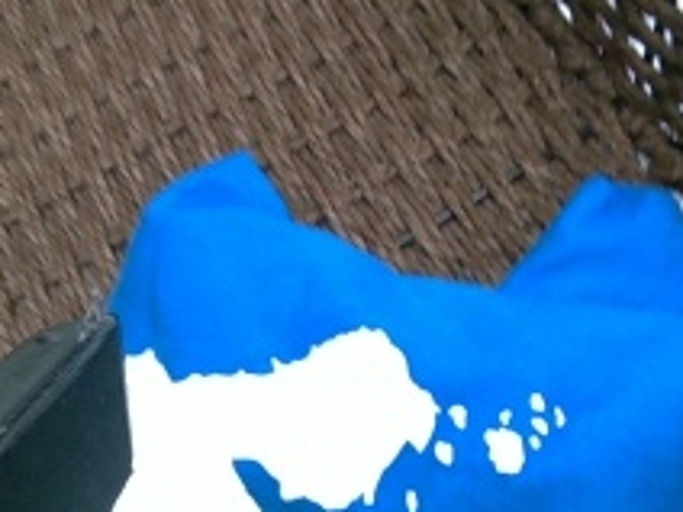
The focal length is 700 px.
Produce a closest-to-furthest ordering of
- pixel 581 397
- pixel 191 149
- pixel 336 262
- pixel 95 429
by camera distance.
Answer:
pixel 95 429
pixel 581 397
pixel 336 262
pixel 191 149

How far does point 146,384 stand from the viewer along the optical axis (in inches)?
5.70

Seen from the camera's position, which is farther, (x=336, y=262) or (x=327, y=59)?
(x=327, y=59)

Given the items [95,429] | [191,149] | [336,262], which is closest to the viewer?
[95,429]

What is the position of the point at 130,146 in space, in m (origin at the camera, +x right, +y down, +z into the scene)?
(-0.065, -0.033, 0.217)

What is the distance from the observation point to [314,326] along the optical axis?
137 millimetres

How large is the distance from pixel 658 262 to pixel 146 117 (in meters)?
0.15

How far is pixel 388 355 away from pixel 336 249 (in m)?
0.03

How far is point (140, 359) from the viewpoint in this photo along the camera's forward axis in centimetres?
14.9

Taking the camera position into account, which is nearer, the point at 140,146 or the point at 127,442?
the point at 127,442

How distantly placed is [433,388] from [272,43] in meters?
0.14

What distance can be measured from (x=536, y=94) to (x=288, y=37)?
80mm

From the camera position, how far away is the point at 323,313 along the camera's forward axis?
0.452 ft

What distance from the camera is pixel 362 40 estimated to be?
225 millimetres

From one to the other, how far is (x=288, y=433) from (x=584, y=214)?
85mm

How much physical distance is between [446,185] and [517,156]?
22 millimetres

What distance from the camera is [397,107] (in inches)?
8.36

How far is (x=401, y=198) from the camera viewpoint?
20.0 centimetres

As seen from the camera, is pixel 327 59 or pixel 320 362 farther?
pixel 327 59

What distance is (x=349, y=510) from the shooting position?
11.8 cm

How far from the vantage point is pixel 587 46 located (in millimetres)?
208

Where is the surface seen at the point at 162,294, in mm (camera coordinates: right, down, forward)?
(-39, 9, 152)

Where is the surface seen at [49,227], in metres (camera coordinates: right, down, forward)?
(-0.087, -0.008, 0.209)
